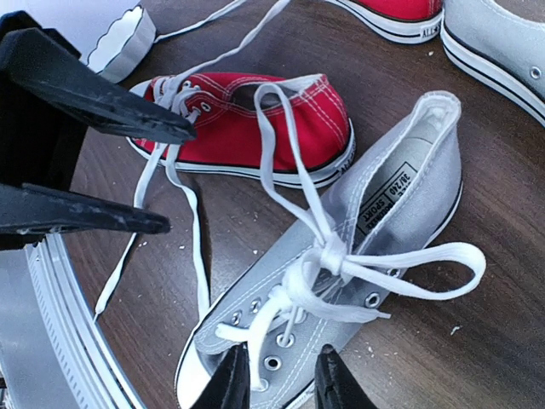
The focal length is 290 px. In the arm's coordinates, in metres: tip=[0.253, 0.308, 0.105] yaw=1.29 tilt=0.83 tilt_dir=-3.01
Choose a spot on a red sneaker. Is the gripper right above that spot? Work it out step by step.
Red sneaker: pixel (226, 148)
Going straight down, the gripper lands at: (318, 339)
Offset right in the image ≈ -0.065 m
Offset up in the image ≈ 0.126 m
Image right, in the arm's axes = (cos(yaw), sin(yaw)) = (cos(1.29), sin(1.29)) = (0.277, 0.961)
Image up, in the arm's axes = (-sin(yaw), cos(yaw)) = (-0.961, 0.277)
Move = offset right × image right + offset up × image up = -0.065 × (0.277, 0.961) + 0.126 × (-0.961, 0.277) = (-0.139, -0.028) m
New position = tip + move = (0.253, 0.308) + (-0.139, -0.028) = (0.114, 0.280) m
Length of the move = √((-0.139)² + (-0.028)²) = 0.142 m
Lined up (within 0.02 m)? 0.142 ≥ 0.02, so no
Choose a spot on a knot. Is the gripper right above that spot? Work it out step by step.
Knot: pixel (334, 253)
Going straight down, the gripper lands at: (318, 339)
Offset right in the image ≈ 0.017 m
Offset up in the image ≈ 0.038 m
Image right, in the arm's axes = (cos(yaw), sin(yaw)) = (cos(1.29), sin(1.29)) = (0.277, 0.961)
Image up, in the arm's axes = (-sin(yaw), cos(yaw)) = (-0.961, 0.277)
Move = offset right × image right + offset up × image up = 0.017 × (0.277, 0.961) + 0.038 × (-0.961, 0.277) = (-0.032, 0.027) m
New position = tip + move = (0.253, 0.308) + (-0.032, 0.027) = (0.221, 0.335) m
Length of the move = √((-0.032)² + 0.027²) = 0.042 m
Lined up (within 0.02 m)? 0.042 ≥ 0.02, so no
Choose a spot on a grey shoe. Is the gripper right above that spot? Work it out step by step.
Grey shoe: pixel (496, 46)
Going straight down, the gripper lands at: (318, 339)
Offset right in the image ≈ 0.136 m
Offset up in the image ≈ 0.159 m
Image right, in the arm's axes = (cos(yaw), sin(yaw)) = (cos(1.29), sin(1.29)) = (0.277, 0.961)
Image up, in the arm's axes = (-sin(yaw), cos(yaw)) = (-0.961, 0.277)
Move = offset right × image right + offset up × image up = 0.136 × (0.277, 0.961) + 0.159 × (-0.961, 0.277) = (-0.115, 0.175) m
New position = tip + move = (0.253, 0.308) + (-0.115, 0.175) = (0.138, 0.483) m
Length of the move = √((-0.115)² + 0.175²) = 0.209 m
Lined up (within 0.02 m)? 0.209 ≥ 0.02, so no
